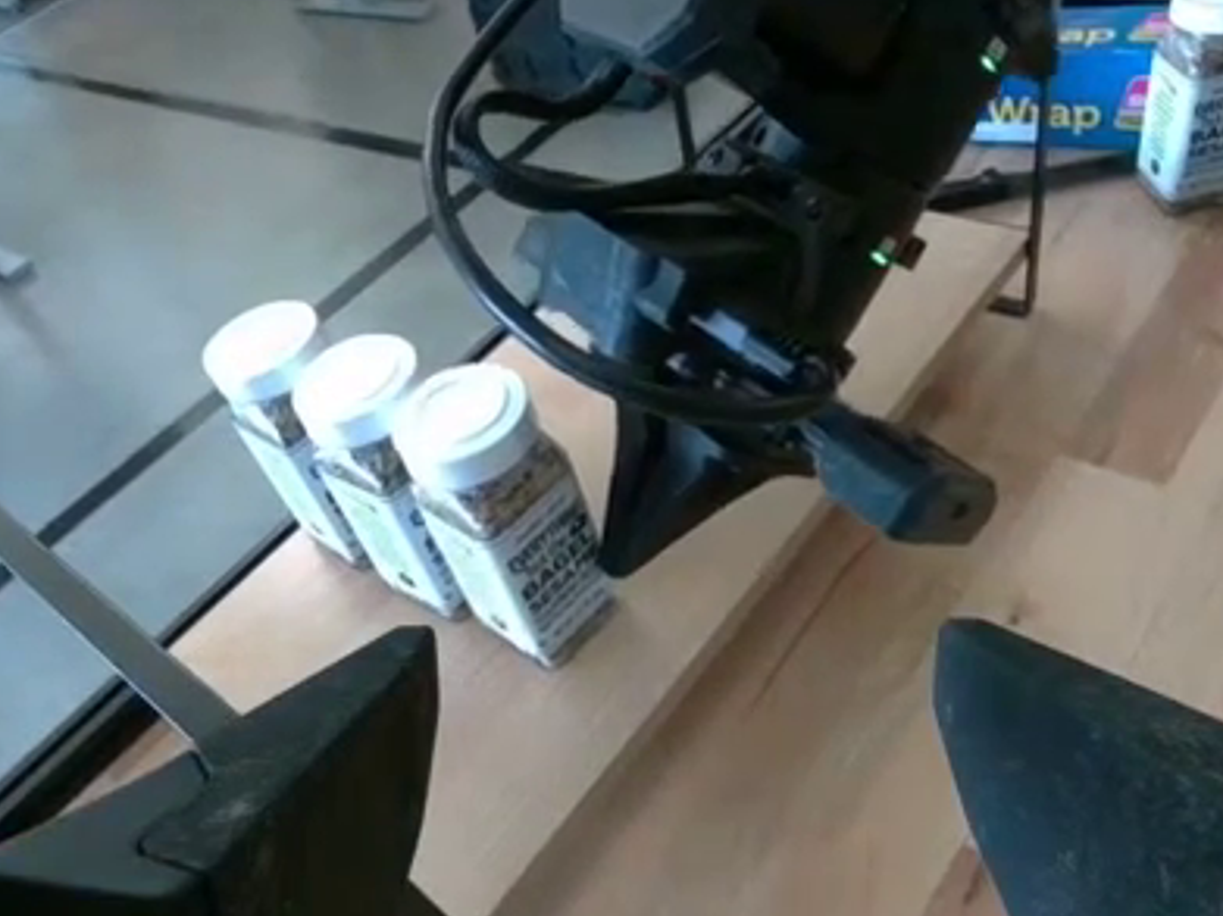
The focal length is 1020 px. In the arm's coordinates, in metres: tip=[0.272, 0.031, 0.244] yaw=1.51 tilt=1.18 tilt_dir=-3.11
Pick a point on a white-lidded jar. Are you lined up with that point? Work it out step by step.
White-lidded jar: at (358, 379)
Going straight down, the gripper lands: below the image
Offset right in the image: about -0.109 m
Offset up in the image: about 0.205 m
Image right, in the arm's axes = (cos(yaw), sin(yaw)) = (cos(1.51), sin(1.51)) = (0.061, 0.998)
Image up, in the arm's axes = (-sin(yaw), cos(yaw)) = (-0.998, 0.061)
Move = offset right * image right + offset up * image up = -0.109 * (0.061, 0.998) + 0.205 * (-0.998, 0.061) = (-0.211, -0.096) m
Goal = tip + move = (0.272, 0.031) + (-0.211, -0.096) = (0.061, -0.065) m
Length of the move = sqrt((-0.211)^2 + (-0.096)^2) = 0.232 m
Lined up (within 0.02 m)? 0.232 >= 0.02, so no
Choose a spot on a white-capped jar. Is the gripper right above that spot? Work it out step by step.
White-capped jar: at (489, 467)
Going straight down, the gripper lands: below the image
Offset right in the image: about -0.063 m
Offset up in the image: about 0.159 m
Image right, in the arm's axes = (cos(yaw), sin(yaw)) = (cos(1.51), sin(1.51)) = (0.061, 0.998)
Image up, in the arm's axes = (-sin(yaw), cos(yaw)) = (-0.998, 0.061)
Move = offset right * image right + offset up * image up = -0.063 * (0.061, 0.998) + 0.159 * (-0.998, 0.061) = (-0.163, -0.053) m
Goal = tip + move = (0.272, 0.031) + (-0.163, -0.053) = (0.109, -0.022) m
Length of the move = sqrt((-0.163)^2 + (-0.053)^2) = 0.171 m
Lined up (within 0.02 m)? 0.171 >= 0.02, so no
